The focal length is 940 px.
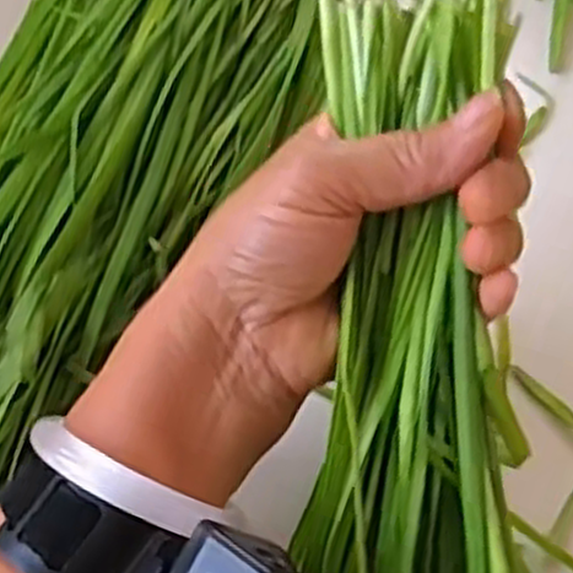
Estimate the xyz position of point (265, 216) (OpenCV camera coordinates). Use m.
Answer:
(-0.006, -0.021, 0.288)

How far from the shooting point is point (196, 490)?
0.292 m

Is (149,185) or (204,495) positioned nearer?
(204,495)

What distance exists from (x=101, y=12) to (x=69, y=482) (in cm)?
21.7

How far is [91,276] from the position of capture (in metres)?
0.353

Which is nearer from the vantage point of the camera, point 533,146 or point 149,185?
point 149,185

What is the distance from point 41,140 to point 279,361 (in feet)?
0.463

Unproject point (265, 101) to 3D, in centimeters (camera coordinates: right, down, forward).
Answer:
(-0.9, -7.7, 40.8)

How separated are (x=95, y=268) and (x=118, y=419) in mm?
86

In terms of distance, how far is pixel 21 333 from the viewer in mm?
336

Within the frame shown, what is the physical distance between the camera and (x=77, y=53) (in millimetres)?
394

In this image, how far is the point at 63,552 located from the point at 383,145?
15.1cm

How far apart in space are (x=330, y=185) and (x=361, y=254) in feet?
0.096

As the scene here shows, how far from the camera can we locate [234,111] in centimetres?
40.0

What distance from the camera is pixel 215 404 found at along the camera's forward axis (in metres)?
0.291

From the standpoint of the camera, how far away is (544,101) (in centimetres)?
42.8

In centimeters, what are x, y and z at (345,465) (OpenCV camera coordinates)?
(1.9, 5.7, 29.2)

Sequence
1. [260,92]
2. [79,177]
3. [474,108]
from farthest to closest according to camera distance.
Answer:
[260,92] → [79,177] → [474,108]

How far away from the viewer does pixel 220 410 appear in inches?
11.50

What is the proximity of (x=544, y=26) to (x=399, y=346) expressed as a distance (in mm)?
221

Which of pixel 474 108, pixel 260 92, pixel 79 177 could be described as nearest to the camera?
pixel 474 108

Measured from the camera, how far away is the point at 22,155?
366mm
